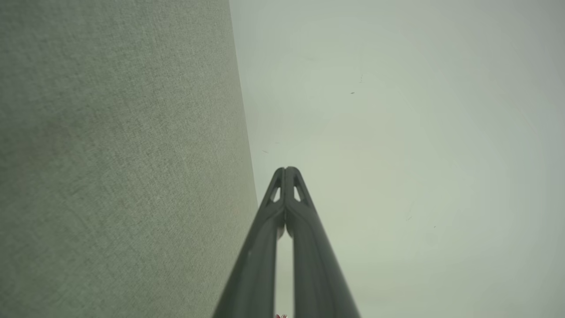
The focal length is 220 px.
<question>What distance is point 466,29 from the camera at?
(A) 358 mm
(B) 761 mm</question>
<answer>A</answer>
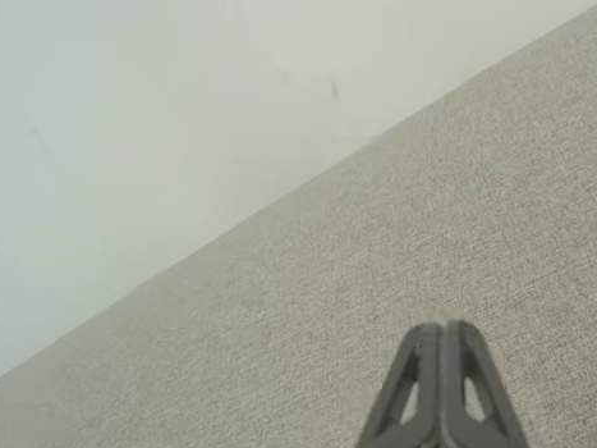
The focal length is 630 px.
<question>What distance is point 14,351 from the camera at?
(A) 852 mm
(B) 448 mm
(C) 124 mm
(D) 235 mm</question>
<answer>A</answer>
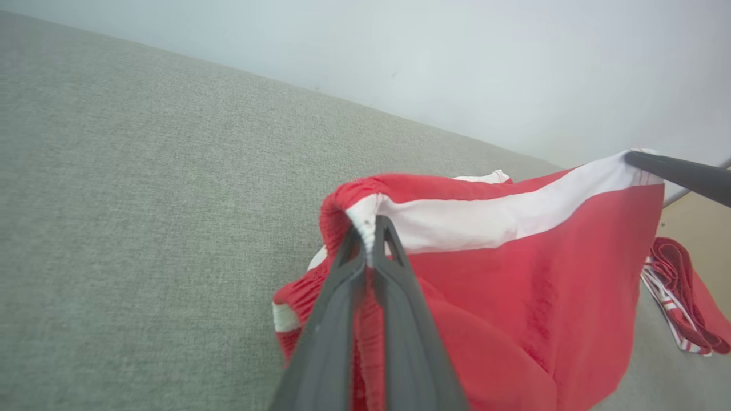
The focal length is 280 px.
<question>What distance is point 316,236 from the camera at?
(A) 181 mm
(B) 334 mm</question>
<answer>A</answer>
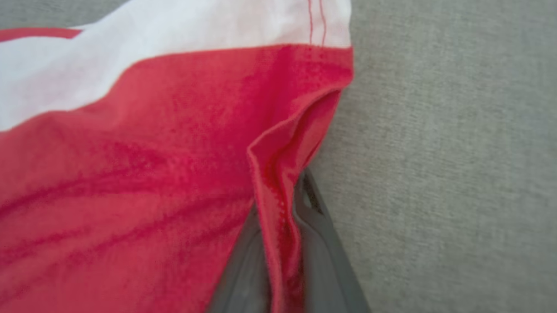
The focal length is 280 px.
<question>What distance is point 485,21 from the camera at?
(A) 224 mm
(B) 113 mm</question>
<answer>B</answer>
